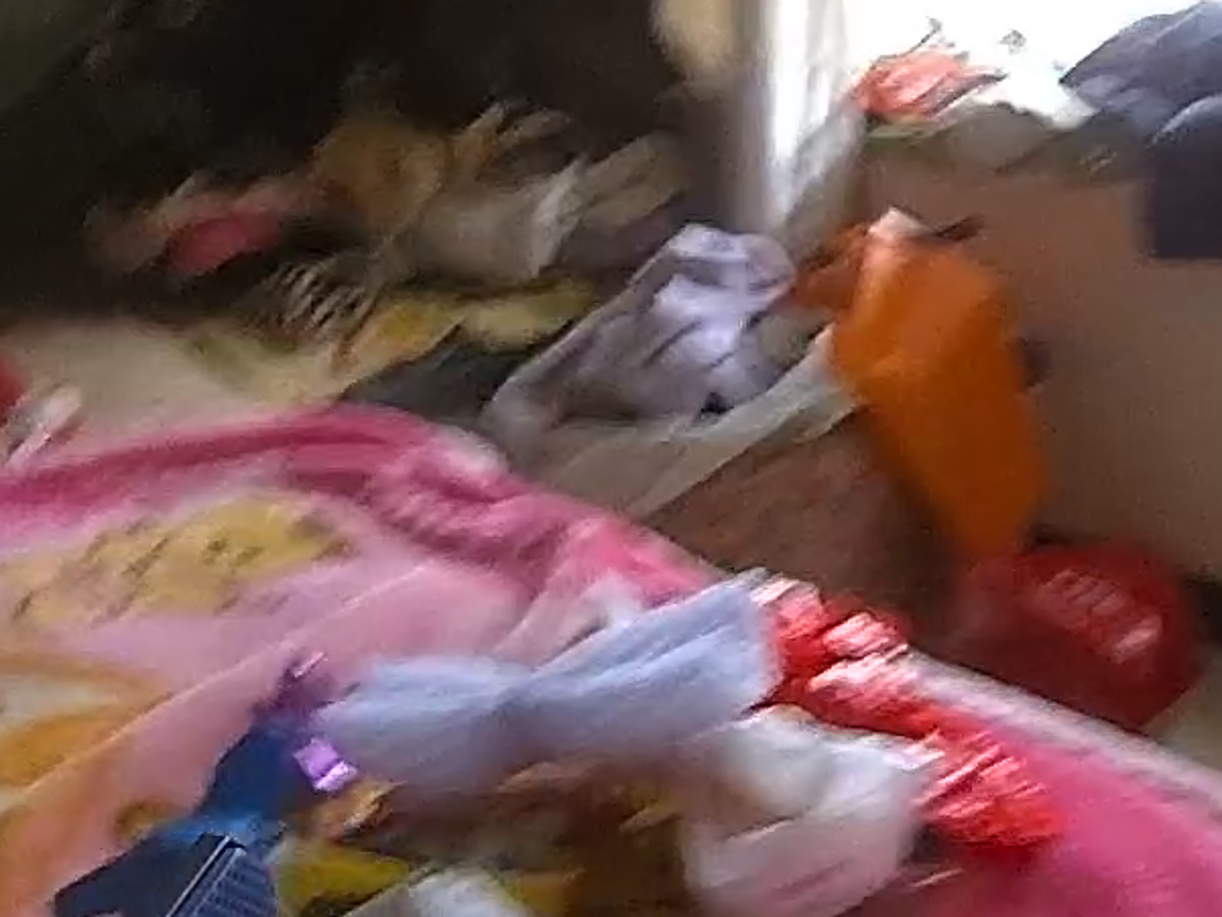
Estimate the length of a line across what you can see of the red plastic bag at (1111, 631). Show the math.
Real span ≈ 34.4 cm
Edges: (965, 574), (1199, 666)
Span in pixels = √((1199 − 965)² + (666 − 574)²) = 251 px
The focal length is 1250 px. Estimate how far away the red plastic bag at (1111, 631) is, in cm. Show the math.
Depth = focal length × real span / span in pixels = 1250 × 34.4 / 251 = 171.3 cm
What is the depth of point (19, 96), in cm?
187.3
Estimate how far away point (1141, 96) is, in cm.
168.3
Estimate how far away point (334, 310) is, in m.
1.74
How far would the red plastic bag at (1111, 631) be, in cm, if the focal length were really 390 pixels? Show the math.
Depth = focal length × real span / span in pixels = 390 × 34.4 / 251 = 53.5 cm
